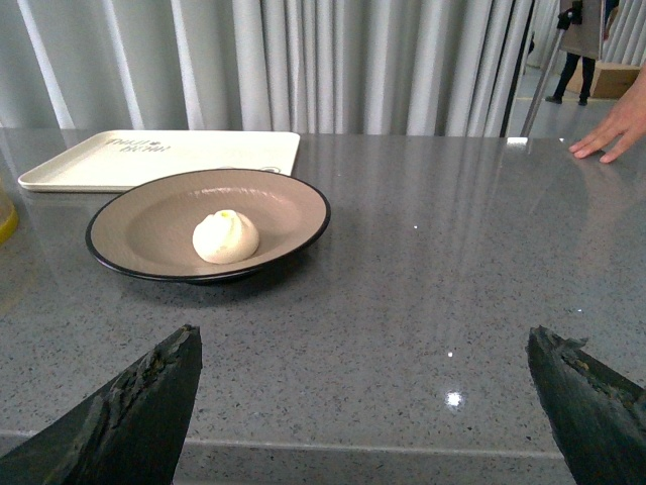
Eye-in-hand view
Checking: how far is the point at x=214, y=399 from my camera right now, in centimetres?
Maybe 25.8 centimetres.
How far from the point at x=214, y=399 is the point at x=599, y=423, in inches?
It's about 9.0 inches.
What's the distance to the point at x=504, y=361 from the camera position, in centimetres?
Maybe 28.7 centimetres.
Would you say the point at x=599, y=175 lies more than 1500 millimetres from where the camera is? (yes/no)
no
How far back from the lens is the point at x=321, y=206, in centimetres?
The point at x=321, y=206 sits about 40.2 centimetres away.
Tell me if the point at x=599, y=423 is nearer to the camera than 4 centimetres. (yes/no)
no
